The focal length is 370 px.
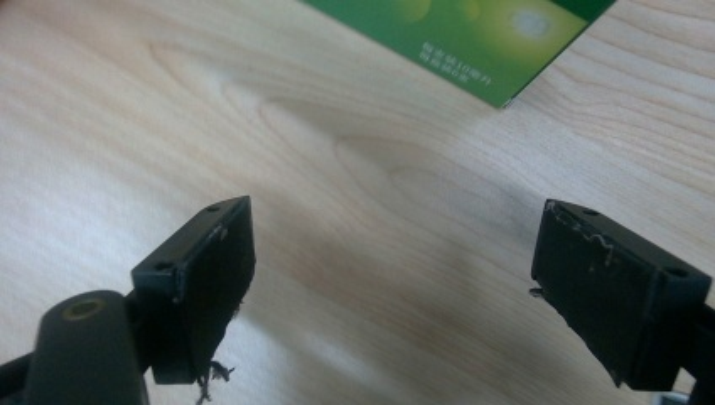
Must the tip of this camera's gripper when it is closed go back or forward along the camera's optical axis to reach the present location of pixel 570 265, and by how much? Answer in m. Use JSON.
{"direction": "back", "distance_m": 0.030}

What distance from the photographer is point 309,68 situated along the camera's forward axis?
13.1 cm

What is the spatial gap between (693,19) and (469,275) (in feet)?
0.43

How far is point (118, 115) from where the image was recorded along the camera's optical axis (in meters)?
0.13

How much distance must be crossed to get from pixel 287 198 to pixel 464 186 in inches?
2.39

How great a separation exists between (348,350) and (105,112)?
116 millimetres

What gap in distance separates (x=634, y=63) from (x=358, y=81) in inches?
4.07

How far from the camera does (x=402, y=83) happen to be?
13.1cm

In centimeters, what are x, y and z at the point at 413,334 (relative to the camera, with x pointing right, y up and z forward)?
(1.8, -4.3, 11.9)

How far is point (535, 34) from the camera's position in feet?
0.30

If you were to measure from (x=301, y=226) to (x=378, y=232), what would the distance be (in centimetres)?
2.6

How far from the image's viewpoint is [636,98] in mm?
133

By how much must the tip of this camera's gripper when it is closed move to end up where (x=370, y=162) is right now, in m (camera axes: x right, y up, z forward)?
(-0.004, 0.020, 0.014)

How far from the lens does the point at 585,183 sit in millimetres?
128

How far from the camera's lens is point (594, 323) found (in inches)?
3.00

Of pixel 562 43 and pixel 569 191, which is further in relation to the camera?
pixel 569 191

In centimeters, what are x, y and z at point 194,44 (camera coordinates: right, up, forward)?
(-5.8, 5.7, 13.1)

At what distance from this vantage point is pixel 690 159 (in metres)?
0.13

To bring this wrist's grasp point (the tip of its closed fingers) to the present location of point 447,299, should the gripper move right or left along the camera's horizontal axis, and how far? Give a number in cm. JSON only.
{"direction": "right", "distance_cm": 2.1}

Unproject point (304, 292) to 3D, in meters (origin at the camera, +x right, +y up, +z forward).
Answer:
(-0.017, -0.030, 0.119)

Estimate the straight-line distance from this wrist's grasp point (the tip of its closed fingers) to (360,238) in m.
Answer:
0.01

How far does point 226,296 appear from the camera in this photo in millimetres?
81

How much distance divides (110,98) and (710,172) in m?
0.21

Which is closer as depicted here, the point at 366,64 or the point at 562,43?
the point at 562,43

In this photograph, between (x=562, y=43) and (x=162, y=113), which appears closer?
(x=562, y=43)
